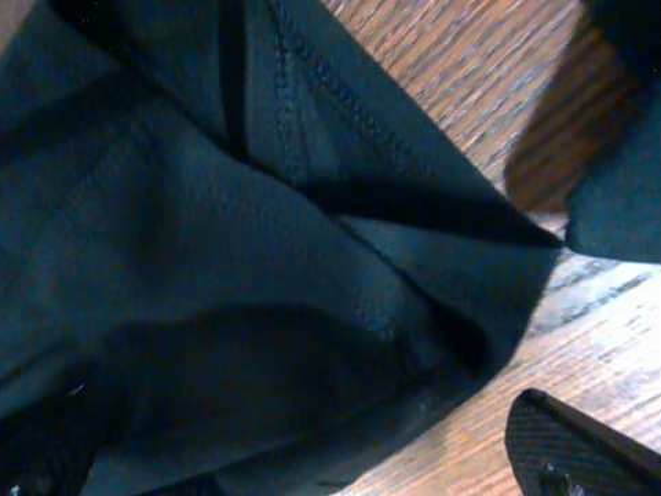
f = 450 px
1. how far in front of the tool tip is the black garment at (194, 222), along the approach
About 0.033 metres along the axis.
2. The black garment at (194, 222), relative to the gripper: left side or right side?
My answer: left.
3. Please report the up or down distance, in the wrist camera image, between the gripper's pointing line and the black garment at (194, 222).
It's 0.030 metres up.
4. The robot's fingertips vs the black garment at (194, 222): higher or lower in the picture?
The robot's fingertips are lower in the picture.
